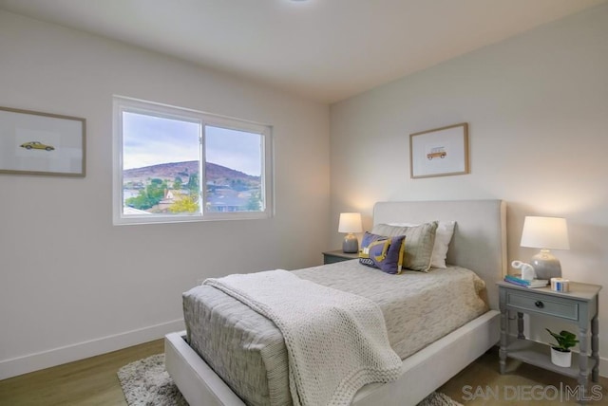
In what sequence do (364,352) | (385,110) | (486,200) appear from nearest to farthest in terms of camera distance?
(364,352) < (486,200) < (385,110)

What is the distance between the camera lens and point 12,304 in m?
2.21

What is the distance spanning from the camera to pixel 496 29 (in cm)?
246

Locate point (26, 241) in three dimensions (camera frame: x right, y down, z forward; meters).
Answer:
(-2.05, 0.28, 2.26)

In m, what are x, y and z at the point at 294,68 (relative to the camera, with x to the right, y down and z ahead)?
(-0.09, -1.37, 3.13)

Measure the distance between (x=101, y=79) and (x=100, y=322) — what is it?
202 cm

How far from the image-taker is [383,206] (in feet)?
11.2

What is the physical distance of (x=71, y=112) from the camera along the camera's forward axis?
2432 mm

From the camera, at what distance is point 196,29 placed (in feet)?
7.96

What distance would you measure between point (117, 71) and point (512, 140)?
342cm

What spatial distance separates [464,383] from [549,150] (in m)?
1.87

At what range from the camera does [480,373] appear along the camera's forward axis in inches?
86.4

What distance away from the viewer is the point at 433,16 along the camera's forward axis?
7.45ft

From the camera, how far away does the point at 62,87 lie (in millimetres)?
2396

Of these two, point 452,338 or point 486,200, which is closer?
point 452,338

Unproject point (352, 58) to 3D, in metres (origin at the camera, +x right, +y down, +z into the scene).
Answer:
(0.47, -1.38, 2.92)

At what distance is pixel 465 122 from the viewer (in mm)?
2873

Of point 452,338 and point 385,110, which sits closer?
point 452,338

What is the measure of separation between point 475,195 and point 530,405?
1.62 metres

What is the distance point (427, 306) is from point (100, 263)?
2.55 m

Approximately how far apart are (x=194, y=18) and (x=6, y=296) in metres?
2.43

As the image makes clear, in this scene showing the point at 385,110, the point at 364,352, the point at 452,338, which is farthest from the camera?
the point at 385,110

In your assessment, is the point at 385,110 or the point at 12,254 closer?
the point at 12,254
